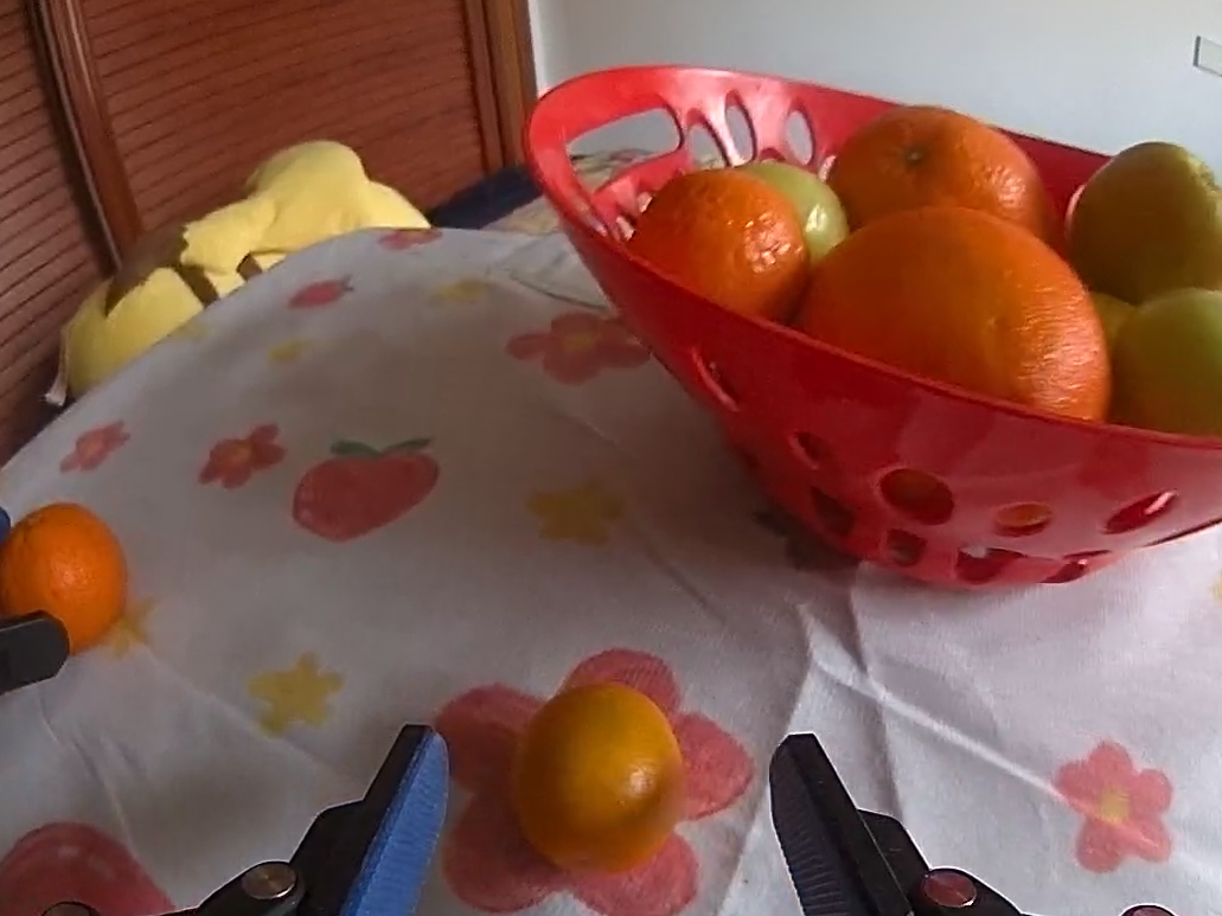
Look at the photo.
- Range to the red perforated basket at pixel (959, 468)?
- Approximately 105 mm
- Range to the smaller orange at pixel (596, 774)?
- Approximately 118 mm
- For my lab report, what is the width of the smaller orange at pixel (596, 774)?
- Approximately 31 mm
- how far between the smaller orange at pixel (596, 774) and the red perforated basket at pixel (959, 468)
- Approximately 77 mm
